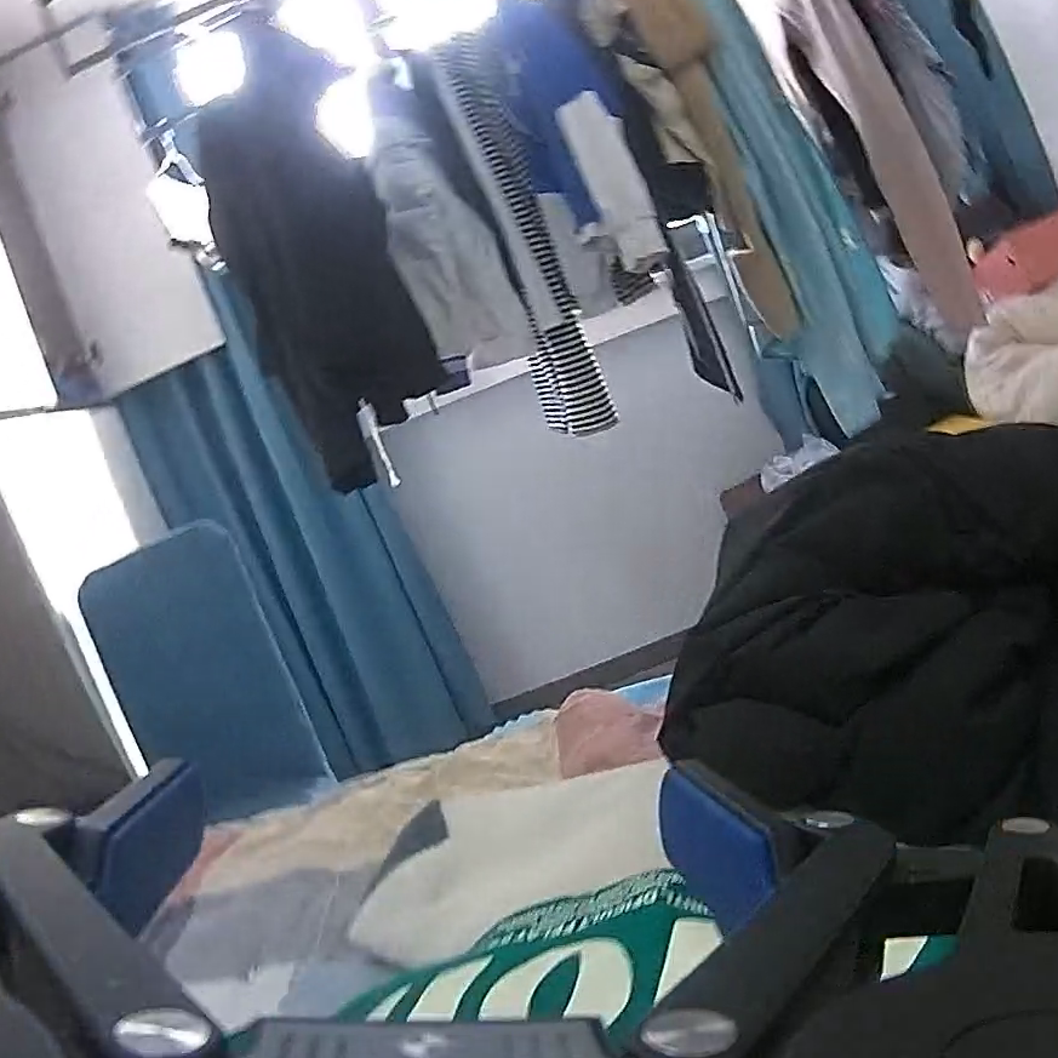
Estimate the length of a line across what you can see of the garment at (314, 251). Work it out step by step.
True size ~ 26.8 cm
Edges: (234, 279), (386, 227)
Size in pixels = sqrt((386 - 234)**2 + (279 - 227)**2) = 161 px
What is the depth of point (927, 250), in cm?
117.6
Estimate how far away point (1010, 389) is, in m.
1.347
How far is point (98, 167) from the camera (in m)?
2.263
